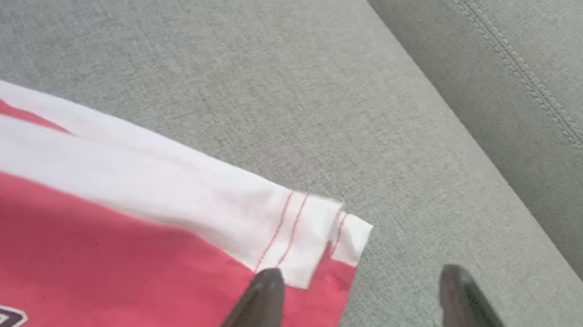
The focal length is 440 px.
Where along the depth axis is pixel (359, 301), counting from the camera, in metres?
Close to 0.166 m.

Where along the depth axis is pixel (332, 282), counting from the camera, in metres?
Close to 0.158 m.

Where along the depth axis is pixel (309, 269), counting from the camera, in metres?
Close to 0.157 m.

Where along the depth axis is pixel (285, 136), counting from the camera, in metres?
Close to 0.203 m.

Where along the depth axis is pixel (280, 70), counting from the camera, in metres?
Close to 0.225 m.

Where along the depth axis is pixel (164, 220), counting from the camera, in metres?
Close to 0.148 m.

